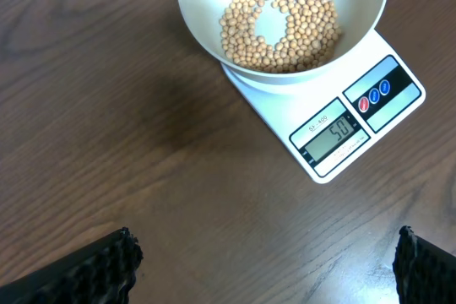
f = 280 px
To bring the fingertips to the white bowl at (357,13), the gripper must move 8.0cm to the right, 7.6cm up and 20.5cm forward.
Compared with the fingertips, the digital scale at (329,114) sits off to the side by 6.3cm to the right.
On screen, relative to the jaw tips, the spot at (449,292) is lower.
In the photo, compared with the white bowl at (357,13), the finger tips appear lower.
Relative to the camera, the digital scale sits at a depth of 28.6cm.
